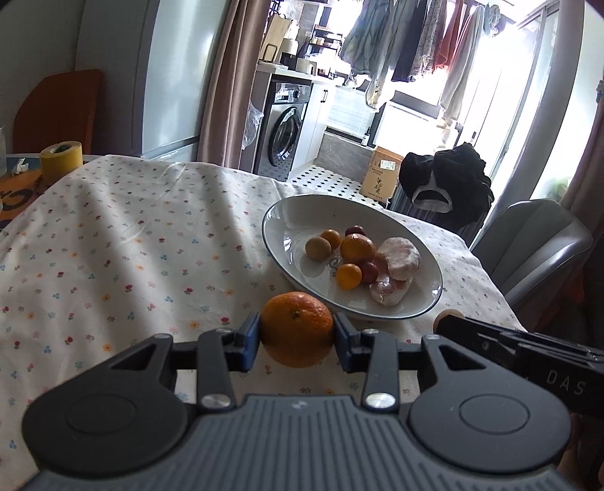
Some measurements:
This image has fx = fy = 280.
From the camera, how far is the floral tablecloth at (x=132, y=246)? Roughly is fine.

25cm

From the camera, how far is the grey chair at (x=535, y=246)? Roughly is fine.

70cm

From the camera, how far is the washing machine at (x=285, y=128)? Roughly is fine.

171cm

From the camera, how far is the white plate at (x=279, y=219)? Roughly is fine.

30cm

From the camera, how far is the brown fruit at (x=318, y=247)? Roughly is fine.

29cm

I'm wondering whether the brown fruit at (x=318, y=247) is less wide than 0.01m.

no

